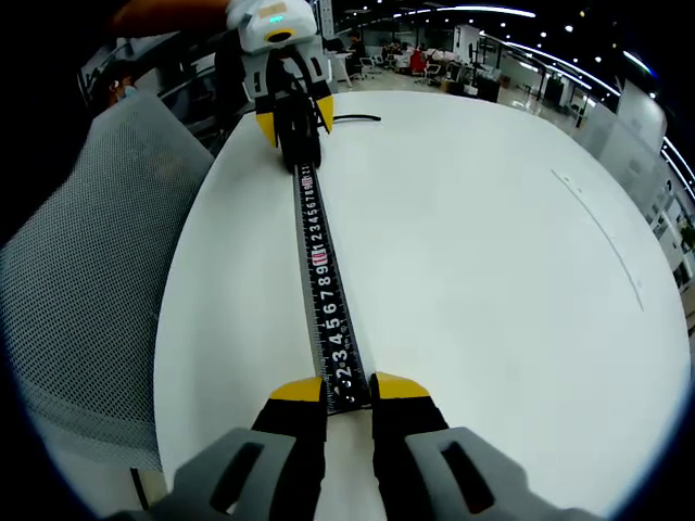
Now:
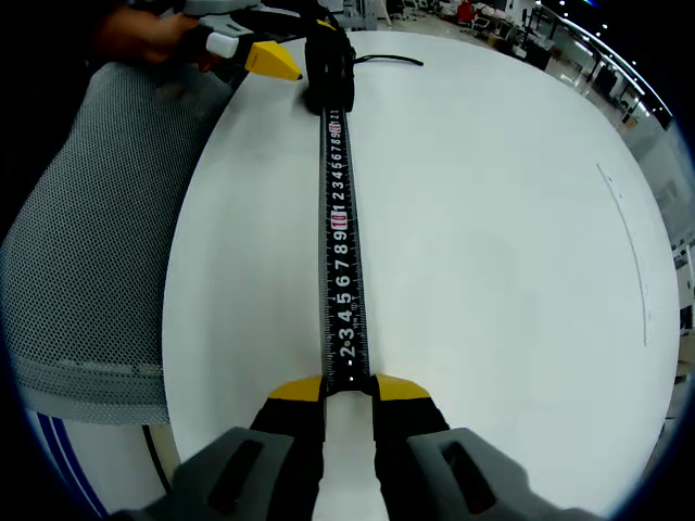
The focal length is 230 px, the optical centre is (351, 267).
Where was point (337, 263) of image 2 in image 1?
[322, 293]
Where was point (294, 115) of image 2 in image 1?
[270, 177]
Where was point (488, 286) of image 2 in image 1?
[468, 296]
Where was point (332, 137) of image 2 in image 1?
[306, 189]
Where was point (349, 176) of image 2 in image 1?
[324, 221]
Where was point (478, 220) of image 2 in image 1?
[446, 243]
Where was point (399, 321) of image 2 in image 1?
[388, 344]
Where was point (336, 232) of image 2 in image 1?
[318, 268]
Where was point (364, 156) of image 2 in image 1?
[335, 206]
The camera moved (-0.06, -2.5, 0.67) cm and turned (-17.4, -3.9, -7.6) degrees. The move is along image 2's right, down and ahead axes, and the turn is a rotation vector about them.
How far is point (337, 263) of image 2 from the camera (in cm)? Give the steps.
Match in image 1: (322, 293)
Lens distortion: small
Corrected for the turn = (322, 293) rotated by (17.4, 3.9, 7.6) degrees = (339, 220)
Disparity in y = 220 - 263 = -43 px
Pixels from centre = 220 - 267 = -47 px
Depth = (focal length × move down - pixels from centre × move ahead) / disparity = (230 × (-2.5) - (-47) × 0.67) / (-43) = (-575 - (-31.49)) / (-43) = -543.51 / (-43) = 12.6 cm
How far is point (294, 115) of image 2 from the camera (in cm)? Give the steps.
Match in image 1: (270, 177)
Lens distortion: too large to triangulate
Estimated depth ≈ 20.4 cm
